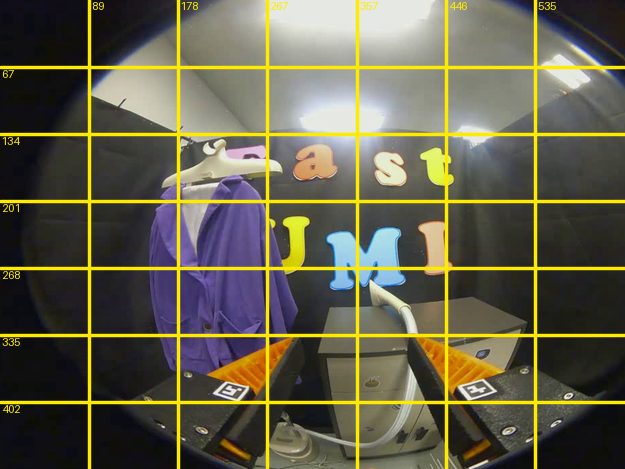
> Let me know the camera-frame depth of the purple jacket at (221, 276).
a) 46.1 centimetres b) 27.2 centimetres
a)
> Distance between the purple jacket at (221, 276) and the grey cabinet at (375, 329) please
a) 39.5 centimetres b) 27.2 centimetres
a)
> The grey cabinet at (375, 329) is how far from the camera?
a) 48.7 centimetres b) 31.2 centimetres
a)
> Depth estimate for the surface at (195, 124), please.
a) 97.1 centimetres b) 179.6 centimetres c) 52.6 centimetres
b)
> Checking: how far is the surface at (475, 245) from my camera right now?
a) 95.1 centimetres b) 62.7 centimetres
a)
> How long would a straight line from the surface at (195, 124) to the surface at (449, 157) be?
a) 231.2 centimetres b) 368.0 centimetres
a)
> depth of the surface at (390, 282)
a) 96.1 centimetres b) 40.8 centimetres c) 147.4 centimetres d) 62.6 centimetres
a)
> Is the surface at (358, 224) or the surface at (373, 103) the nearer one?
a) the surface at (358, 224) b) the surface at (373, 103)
a)
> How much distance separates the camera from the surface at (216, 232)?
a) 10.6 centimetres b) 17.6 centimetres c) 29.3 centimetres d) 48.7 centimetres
d)
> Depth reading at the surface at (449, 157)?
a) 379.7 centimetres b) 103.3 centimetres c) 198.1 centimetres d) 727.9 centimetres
b)
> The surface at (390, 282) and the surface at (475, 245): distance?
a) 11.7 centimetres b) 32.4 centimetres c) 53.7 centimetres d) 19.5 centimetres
c)
